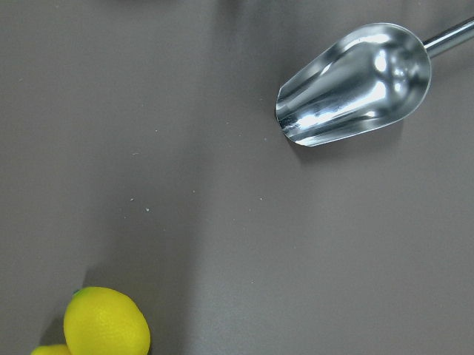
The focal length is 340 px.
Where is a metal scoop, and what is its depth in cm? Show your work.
Pixel: (369, 80)
Endpoints: (356, 29), (400, 118)
Apparent size = √((400 − 356)² + (118 − 29)²) = 99 px
Actual size ≈ 9.8 cm
Depth = focal length × actual size / apparent size = 340 × 9.8 / 99 = 33.7 cm
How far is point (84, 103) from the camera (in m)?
0.362
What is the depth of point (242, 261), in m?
0.358
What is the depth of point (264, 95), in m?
0.365
